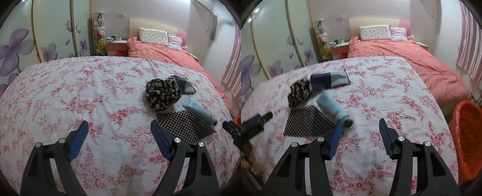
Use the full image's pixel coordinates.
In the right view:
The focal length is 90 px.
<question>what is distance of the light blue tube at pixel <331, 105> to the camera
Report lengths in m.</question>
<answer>0.158</answer>
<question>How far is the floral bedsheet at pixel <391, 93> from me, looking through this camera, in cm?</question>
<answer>21.1</answer>
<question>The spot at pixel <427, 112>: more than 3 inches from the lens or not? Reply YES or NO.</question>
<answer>YES.</answer>
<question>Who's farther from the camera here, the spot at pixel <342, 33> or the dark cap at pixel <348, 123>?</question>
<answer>spot at pixel <342, 33></answer>
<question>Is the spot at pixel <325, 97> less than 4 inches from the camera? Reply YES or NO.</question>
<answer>NO.</answer>
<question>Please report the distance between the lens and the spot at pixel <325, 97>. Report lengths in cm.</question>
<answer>16.6</answer>
